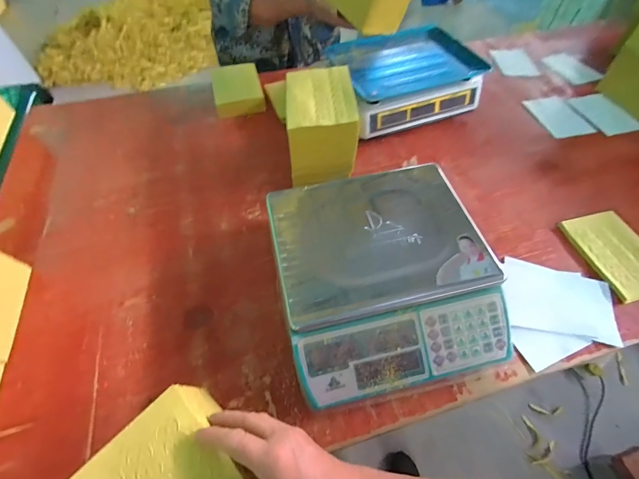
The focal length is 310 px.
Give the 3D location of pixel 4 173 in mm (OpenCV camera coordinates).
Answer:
(-668, -139, 655)

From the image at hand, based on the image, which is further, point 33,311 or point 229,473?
point 33,311

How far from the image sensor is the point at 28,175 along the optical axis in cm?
66.2

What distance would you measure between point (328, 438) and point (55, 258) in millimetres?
546

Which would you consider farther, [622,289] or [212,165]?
[212,165]

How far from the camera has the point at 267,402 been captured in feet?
1.404

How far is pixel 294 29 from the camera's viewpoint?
2.850ft

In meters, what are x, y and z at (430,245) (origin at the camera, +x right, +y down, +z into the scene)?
(0.159, 0.008, 0.442)

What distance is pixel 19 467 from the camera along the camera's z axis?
0.381 metres

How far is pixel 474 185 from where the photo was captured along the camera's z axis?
637 millimetres

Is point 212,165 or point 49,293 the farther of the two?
point 212,165

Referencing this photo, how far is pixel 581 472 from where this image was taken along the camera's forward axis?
3.469 ft

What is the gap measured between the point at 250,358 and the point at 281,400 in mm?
75

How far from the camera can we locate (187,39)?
7.669 feet

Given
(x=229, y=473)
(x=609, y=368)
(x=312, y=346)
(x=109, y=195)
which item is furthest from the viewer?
(x=609, y=368)

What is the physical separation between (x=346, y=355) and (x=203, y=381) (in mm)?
212

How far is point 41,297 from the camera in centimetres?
50.7

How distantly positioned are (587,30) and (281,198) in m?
1.450

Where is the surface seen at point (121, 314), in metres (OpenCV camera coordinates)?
(-0.315, 0.119, 0.493)

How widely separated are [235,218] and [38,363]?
362 mm

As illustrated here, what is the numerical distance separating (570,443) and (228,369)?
136.1 cm

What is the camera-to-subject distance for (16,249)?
547 mm

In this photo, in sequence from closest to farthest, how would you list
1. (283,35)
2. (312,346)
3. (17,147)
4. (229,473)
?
1. (229,473)
2. (312,346)
3. (17,147)
4. (283,35)
